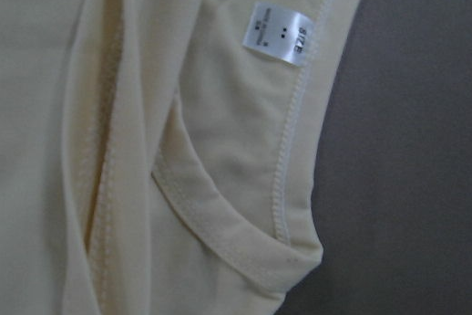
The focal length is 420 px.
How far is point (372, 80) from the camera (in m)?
0.179
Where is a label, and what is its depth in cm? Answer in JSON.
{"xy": [279, 32], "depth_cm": 16.7}
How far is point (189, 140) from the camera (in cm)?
15.7
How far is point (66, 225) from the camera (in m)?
0.145
